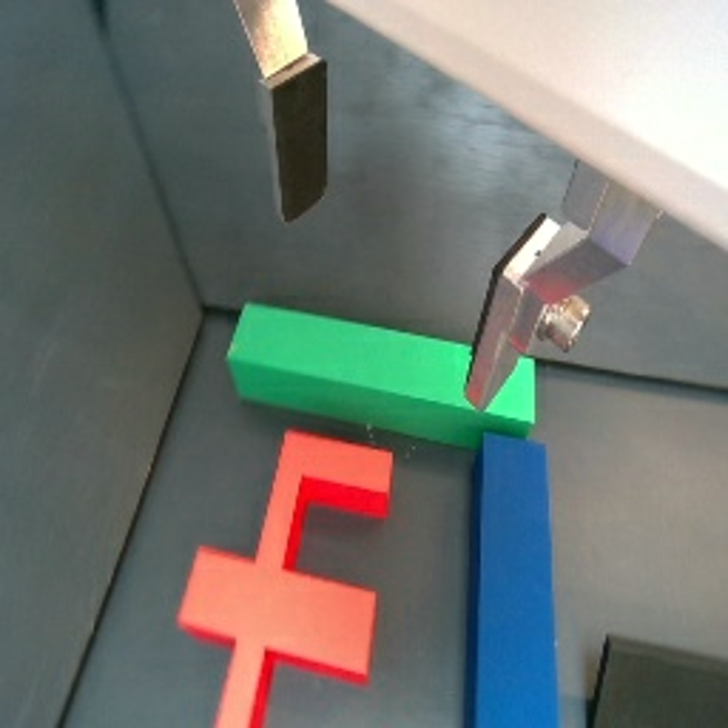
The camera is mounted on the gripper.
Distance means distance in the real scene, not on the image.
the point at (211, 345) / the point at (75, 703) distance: 19.1 cm
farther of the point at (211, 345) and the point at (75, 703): the point at (211, 345)
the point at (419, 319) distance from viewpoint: 33.4 cm
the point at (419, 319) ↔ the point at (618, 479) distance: 15.6 cm
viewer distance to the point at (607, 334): 31.6 cm
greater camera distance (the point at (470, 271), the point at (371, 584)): the point at (470, 271)
